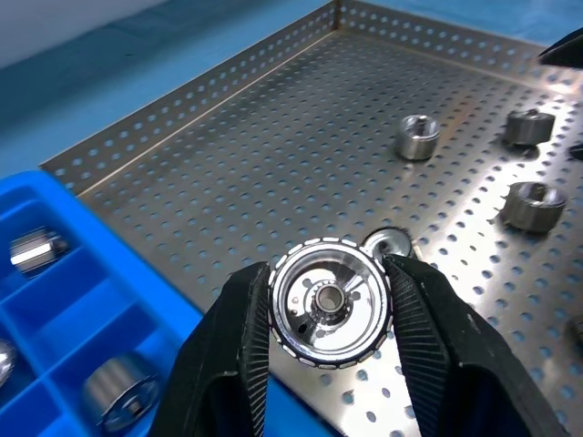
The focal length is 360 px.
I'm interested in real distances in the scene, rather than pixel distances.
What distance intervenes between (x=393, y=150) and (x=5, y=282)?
1.041 feet

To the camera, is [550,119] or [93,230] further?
[550,119]

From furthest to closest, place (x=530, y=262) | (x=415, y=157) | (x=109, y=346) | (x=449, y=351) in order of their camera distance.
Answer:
(x=415, y=157) > (x=530, y=262) > (x=109, y=346) > (x=449, y=351)

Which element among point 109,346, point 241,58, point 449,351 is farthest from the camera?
point 241,58

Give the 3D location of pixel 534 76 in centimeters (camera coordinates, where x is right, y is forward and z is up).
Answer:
(26.0, 38.1, 15.5)

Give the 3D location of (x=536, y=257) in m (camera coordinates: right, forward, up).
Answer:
(0.171, 0.248, -0.026)

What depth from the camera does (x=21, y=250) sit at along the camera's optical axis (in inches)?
8.58

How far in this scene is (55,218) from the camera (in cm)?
22.3

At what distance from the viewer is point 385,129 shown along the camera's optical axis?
0.345m

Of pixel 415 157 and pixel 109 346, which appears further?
pixel 415 157

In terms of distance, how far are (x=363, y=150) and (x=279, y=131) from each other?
0.085 meters

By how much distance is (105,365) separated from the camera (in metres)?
0.171

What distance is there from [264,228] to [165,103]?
6.47 inches

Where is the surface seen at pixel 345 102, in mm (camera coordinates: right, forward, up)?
(57, 377, 124)

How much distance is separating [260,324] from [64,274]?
18.4 cm

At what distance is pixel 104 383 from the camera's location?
16.6 cm

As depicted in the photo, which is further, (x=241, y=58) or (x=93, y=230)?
(x=241, y=58)

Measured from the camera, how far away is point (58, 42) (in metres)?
0.521

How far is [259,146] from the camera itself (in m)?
0.338

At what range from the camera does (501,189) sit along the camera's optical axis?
0.288 metres

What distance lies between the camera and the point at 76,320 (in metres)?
0.224

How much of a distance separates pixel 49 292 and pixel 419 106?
35.5cm

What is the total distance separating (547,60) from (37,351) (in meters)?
0.327
